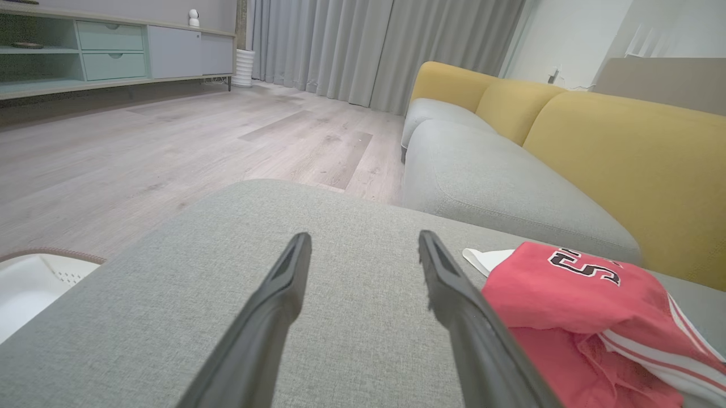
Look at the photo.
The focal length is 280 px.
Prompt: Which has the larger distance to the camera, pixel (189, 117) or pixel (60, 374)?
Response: Pixel (189, 117).

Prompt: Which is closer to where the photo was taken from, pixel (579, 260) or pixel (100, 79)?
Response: Pixel (579, 260).

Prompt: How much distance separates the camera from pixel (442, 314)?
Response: 0.08m.

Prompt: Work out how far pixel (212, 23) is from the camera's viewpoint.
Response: 2.65m.

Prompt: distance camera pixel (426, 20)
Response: 3.12m.

